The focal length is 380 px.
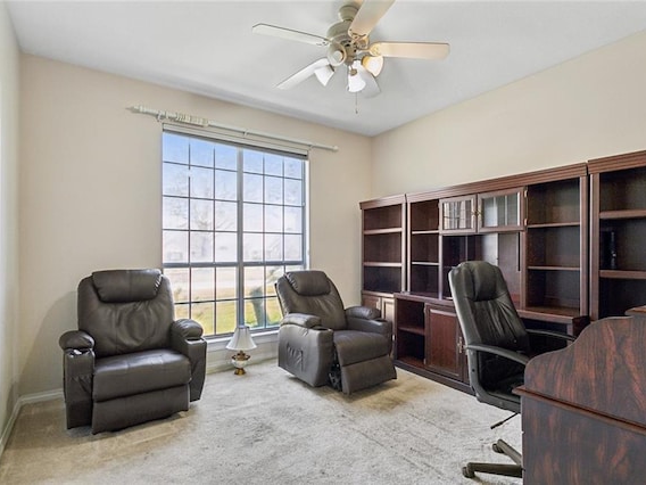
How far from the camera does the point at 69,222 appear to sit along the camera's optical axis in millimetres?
3235

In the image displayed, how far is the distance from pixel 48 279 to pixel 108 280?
542 millimetres

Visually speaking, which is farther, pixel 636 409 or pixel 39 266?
pixel 39 266

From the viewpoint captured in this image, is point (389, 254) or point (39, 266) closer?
point (39, 266)

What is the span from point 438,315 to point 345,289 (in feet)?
4.80

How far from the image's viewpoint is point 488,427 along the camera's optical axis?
2.64m

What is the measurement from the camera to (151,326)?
10.3 feet

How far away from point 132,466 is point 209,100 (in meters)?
3.21

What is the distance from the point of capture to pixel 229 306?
13.5 ft

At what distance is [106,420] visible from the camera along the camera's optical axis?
2454mm

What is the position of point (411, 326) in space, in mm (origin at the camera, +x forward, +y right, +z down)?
(4123, 953, 903)

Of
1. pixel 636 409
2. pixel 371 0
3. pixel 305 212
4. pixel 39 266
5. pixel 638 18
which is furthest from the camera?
pixel 305 212

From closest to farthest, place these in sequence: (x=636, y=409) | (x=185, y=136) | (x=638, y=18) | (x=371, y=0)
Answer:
(x=636, y=409)
(x=371, y=0)
(x=638, y=18)
(x=185, y=136)

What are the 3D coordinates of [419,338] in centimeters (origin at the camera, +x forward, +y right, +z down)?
(420, 106, 106)

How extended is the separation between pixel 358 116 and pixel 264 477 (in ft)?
12.0

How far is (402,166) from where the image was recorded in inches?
185

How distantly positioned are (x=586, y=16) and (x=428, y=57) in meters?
1.10

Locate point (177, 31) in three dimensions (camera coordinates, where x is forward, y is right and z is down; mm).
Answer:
(2745, -1036, -1509)

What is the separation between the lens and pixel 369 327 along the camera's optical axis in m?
3.69

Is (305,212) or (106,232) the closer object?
(106,232)

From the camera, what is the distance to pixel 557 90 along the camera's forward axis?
126 inches

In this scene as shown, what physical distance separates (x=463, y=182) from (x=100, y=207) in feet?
11.4

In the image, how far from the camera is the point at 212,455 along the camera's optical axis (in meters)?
2.28
